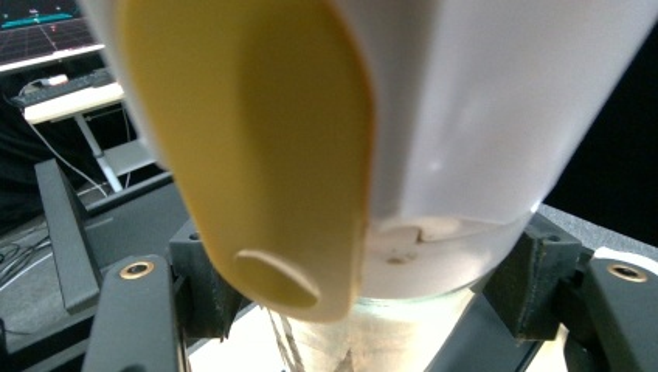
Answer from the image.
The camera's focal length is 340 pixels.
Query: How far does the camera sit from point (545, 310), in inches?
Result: 3.1 in
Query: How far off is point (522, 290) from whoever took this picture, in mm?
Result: 80 mm
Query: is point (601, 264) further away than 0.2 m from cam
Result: no
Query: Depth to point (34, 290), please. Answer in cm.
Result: 146.8 cm
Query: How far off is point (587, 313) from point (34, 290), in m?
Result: 1.988 m
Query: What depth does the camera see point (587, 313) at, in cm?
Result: 6.8 cm
